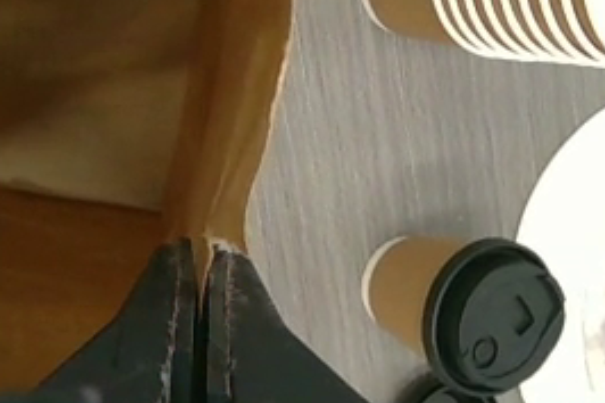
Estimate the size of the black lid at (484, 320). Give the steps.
Real size ≈ 8.2 cm
Endpoints: (430, 362), (548, 273)
Apparent size = √((548 - 430)² + (362 - 273)²) = 148 px
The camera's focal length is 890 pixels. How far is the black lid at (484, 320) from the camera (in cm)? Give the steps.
Depth = focal length × real size / apparent size = 890 × 8.2 / 148 = 49.3 cm
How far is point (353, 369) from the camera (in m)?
0.573
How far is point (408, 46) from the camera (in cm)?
56.2
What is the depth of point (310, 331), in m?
0.556
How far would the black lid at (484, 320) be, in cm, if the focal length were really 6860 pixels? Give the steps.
Depth = focal length × real size / apparent size = 6860 × 8.2 / 148 = 380.1 cm
